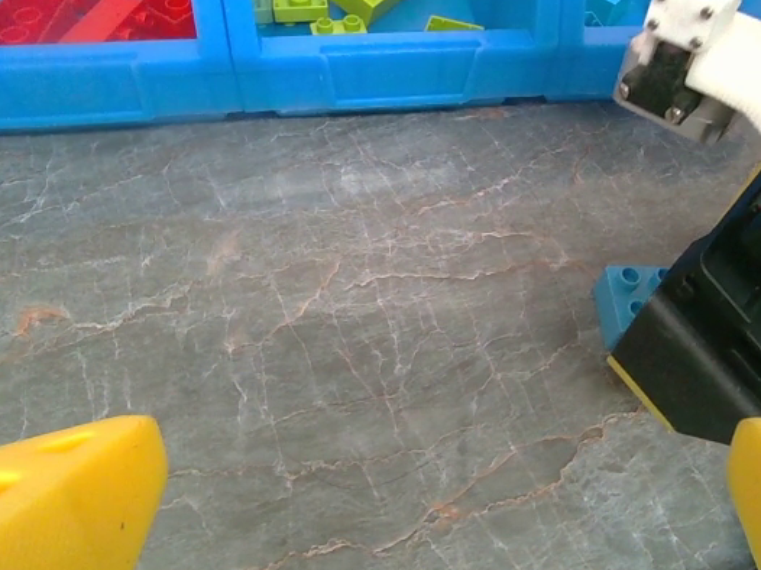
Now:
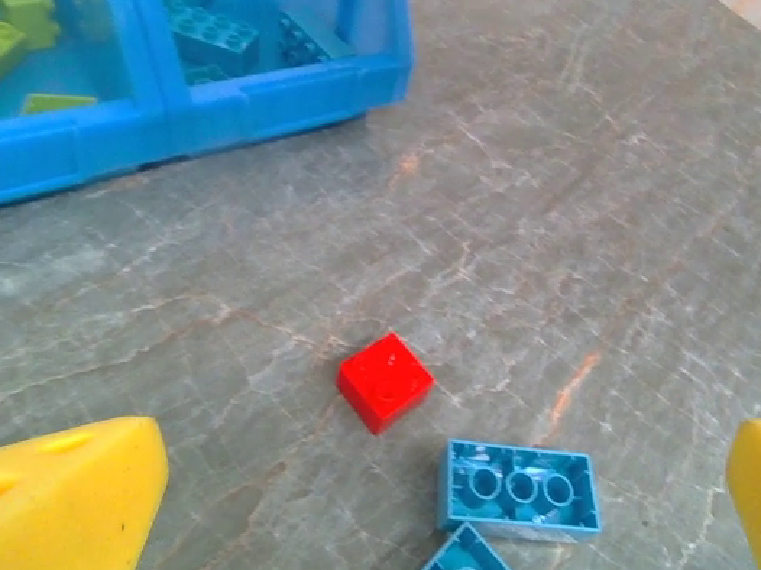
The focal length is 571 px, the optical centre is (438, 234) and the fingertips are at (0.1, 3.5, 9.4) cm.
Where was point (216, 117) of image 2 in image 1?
[595, 63]
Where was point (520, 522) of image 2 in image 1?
out of view
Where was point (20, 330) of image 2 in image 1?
[391, 224]
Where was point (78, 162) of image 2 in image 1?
[467, 83]
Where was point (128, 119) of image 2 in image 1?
[522, 49]
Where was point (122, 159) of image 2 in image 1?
[500, 88]
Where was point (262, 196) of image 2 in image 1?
[613, 153]
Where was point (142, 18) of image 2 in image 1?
out of view
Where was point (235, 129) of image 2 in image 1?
[605, 79]
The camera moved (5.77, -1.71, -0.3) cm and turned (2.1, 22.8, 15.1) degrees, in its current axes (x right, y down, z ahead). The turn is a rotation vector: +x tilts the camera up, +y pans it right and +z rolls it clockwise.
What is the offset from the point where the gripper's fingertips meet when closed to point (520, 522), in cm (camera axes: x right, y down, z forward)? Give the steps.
Same point in image 1: out of view, so can't triangulate
Depth by eye: about 22.3 cm
Right of the camera: about 3.2 cm
Down from the camera: about 11.4 cm
Offset = (right, down, depth) - fingertips = (3.2, 11.4, 22.3) - (0.1, 3.5, 9.4) = (3.1, 7.9, 12.9) cm
Between the fingers? no
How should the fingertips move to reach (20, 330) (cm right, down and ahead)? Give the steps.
Same point in image 1: (391, 224)
Lens distortion: small
Corrected for the turn = (391, 224) rotated by (-2.1, -22.8, -15.1) degrees = (145, 292)
Parallax in x = 145 - 20 = 125 px
Pixels from centre = 145 - 438 = -293 px
Depth = (focal length * move right - pixels from centre * move ahead) / parallax = (571 * 5.77 - (-293) * (-0.3)) / 125 = (3294.67 - 87.9) / 125 = 3206.77 / 125 = 25.7 cm
Right of the camera: about -19.1 cm
Down from the camera: about 4.4 cm
Offset = (right, down, depth) - fingertips = (-19.1, 4.4, 25.7) - (0.1, 3.5, 9.4) = (-19.2, 0.9, 16.3) cm
Between the fingers? no
